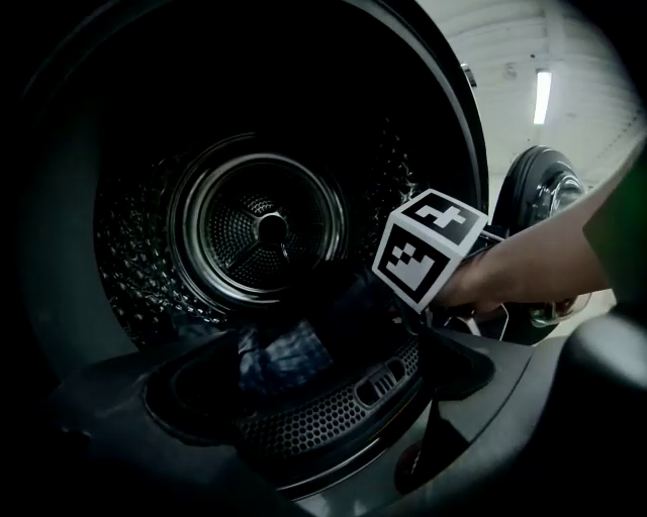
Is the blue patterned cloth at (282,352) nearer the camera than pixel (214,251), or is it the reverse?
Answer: blue patterned cloth at (282,352)
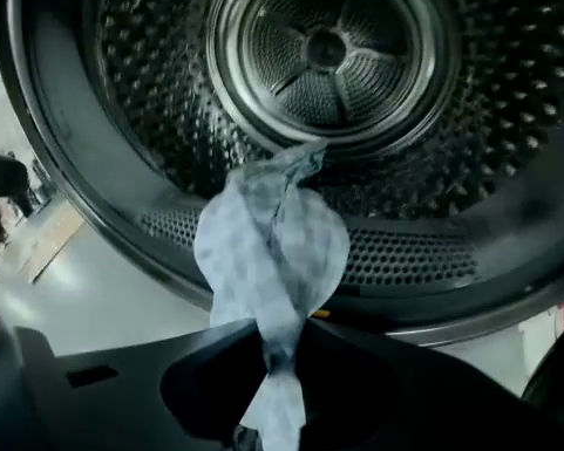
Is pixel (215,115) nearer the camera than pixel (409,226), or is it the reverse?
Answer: pixel (409,226)
